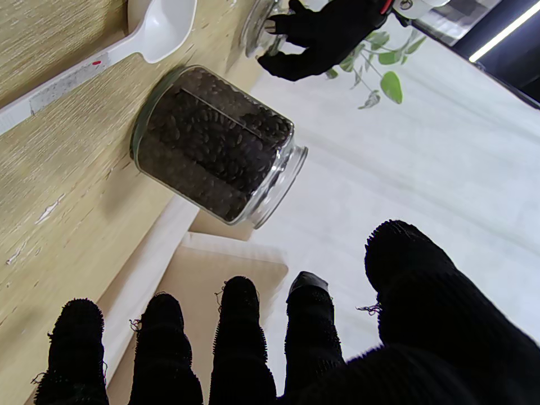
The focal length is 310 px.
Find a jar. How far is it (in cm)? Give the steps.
Location: (213, 147)
Edges: (145, 103), (288, 190)
Size in pixels = √((288 - 145)² + (190 - 103)²) = 167 px
Physical size ≈ 14.1 cm
Depth = focal length · physical size / size in pixels = 310 · 14.1 / 167 = 26.2 cm
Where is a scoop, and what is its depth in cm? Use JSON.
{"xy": [161, 18], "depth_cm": 17.4}
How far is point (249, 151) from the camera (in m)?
0.26
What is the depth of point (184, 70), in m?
0.27
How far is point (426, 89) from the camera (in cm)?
97.3
